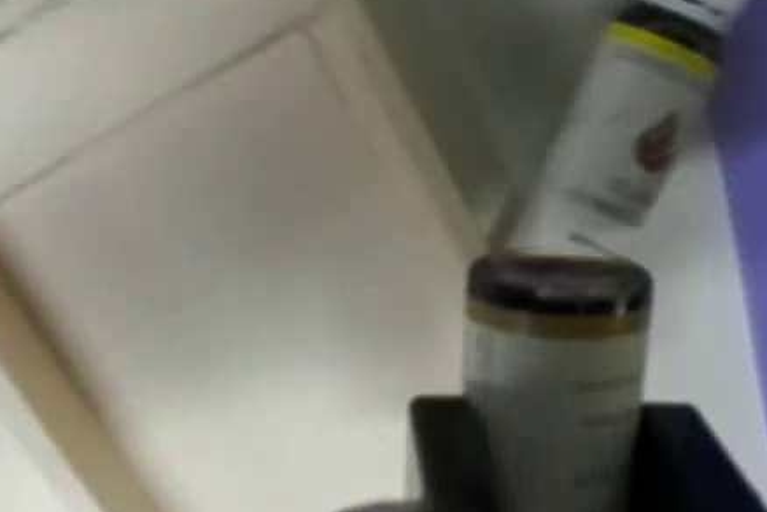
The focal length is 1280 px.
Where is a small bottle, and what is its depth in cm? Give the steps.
Pixel: (652, 72)
Edge pixels: (581, 82), (693, 133)
Size in the image = √((693 - 581)² + (133 - 82)²) = 123 px
Physical size ≈ 2.4 cm
Distance = focal length × physical size / size in the image = 1280 × 2.4 / 123 = 25.0 cm
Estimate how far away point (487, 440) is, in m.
0.160
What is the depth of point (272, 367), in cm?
27.6
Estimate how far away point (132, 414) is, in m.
0.274
